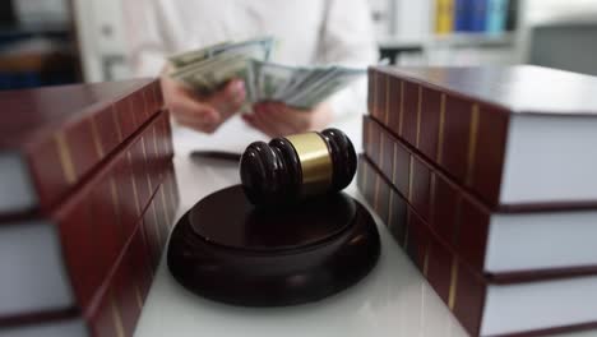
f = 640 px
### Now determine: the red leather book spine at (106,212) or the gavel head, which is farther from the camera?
The gavel head sits farther back.

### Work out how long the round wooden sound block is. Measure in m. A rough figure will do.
Around 0.11 m, longest side.

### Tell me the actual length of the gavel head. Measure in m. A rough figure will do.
I'd put the gavel head at 0.06 m.

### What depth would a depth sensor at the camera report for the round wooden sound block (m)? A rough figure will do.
0.32 m.

